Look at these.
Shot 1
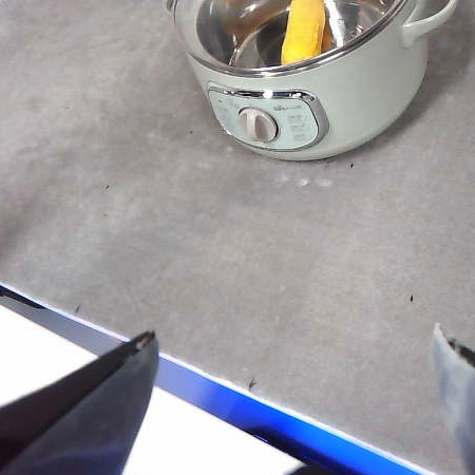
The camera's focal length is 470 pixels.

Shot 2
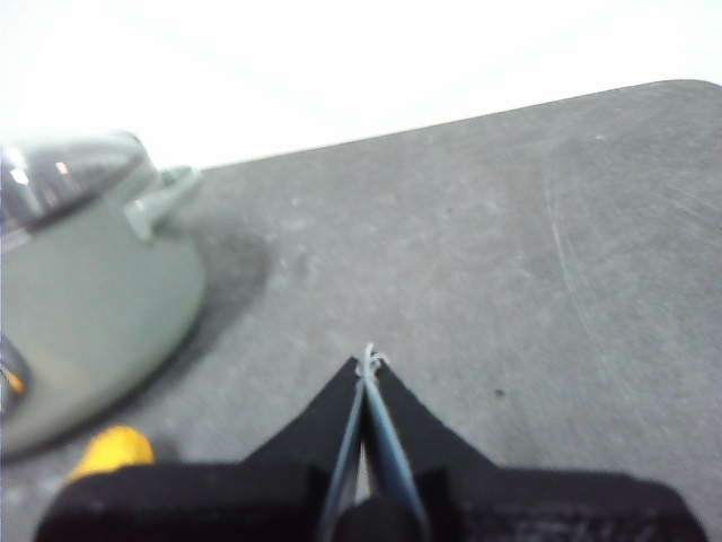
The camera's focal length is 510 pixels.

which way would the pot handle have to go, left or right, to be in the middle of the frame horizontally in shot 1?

Left.

